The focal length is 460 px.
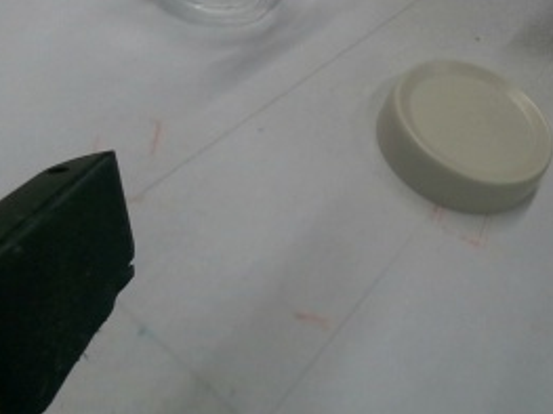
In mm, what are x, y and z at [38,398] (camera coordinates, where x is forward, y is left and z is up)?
(69, 34, -27)

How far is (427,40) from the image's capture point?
26.9 centimetres

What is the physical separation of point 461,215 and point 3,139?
0.19 metres

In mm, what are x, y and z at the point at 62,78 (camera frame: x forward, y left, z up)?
(217, 95, 57)

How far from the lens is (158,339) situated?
15.5cm

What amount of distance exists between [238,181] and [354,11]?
14.9 centimetres

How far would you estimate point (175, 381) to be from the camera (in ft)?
0.49

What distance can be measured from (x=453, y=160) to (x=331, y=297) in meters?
0.08

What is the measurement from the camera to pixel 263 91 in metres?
0.23

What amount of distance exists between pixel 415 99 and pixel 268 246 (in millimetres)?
100

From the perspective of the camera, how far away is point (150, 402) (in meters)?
0.14

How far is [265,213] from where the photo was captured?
0.19 m

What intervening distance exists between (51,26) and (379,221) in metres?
0.18

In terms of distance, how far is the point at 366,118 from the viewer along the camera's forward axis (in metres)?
0.23

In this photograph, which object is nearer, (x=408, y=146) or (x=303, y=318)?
(x=303, y=318)

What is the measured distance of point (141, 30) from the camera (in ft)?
0.79

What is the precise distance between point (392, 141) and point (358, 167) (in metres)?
0.02

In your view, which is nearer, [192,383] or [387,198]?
[192,383]

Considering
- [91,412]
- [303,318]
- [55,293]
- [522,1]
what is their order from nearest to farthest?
1. [55,293]
2. [91,412]
3. [303,318]
4. [522,1]

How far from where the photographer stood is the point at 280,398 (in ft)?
0.49

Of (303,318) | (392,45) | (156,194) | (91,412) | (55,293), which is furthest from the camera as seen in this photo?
(392,45)

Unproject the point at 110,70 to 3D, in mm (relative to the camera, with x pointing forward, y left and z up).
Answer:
(223, 76, 64)

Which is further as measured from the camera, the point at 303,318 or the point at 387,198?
the point at 387,198
